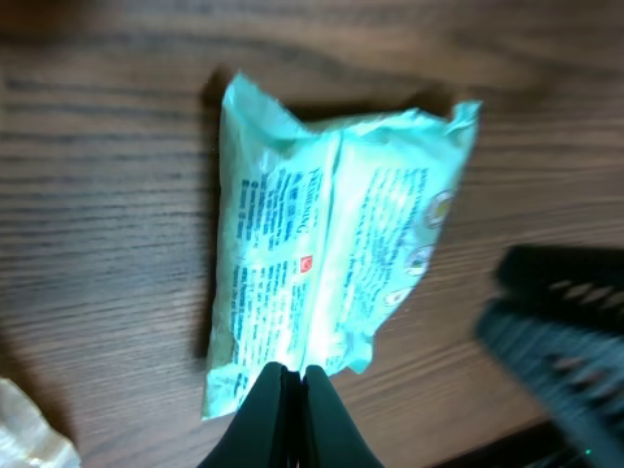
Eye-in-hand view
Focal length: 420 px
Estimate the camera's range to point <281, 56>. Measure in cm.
10.7

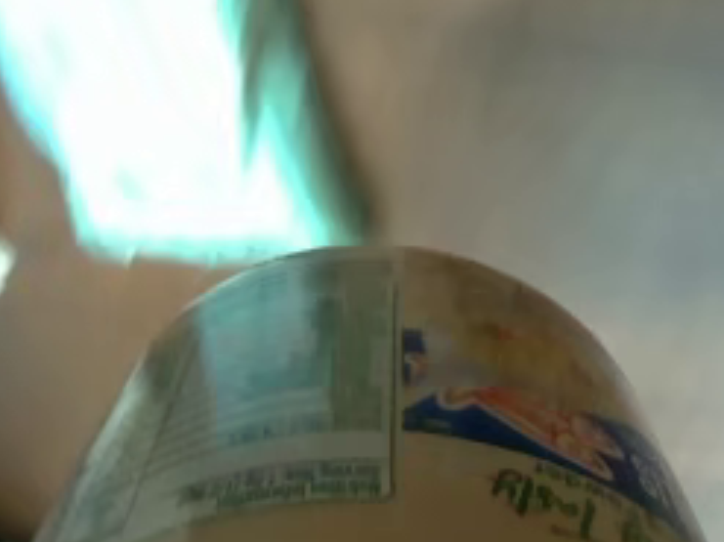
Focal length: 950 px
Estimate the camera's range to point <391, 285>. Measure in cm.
9.9

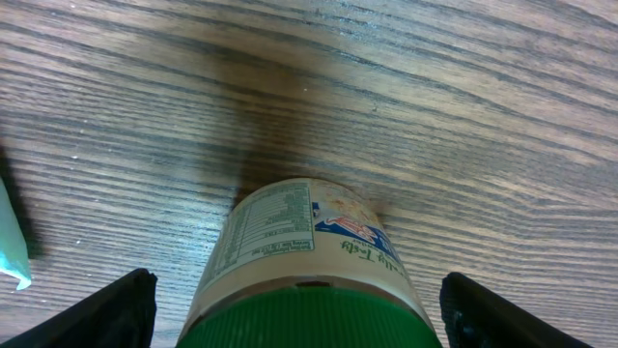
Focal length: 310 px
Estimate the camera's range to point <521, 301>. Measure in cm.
14.9

